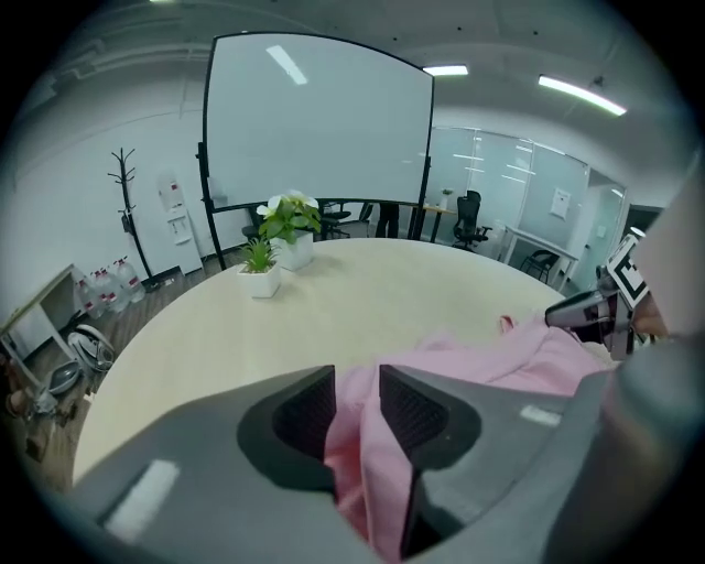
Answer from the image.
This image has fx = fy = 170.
### Which is the more faraway one, pixel <421, 243> or pixel <355, 188>?
A. pixel <355, 188> B. pixel <421, 243>
A

### Along the viewing direction, how far away is pixel <464, 242>?
A. 281.5 cm B. 189.9 cm
A

### How far does pixel <332, 169> lie from the point of view of this shot?
A. 137.4 cm B. 71.7 cm C. 263.4 cm
B

### Is pixel <361, 186> in front of pixel <343, 238>, as seen from the camera?
A. No B. Yes
B

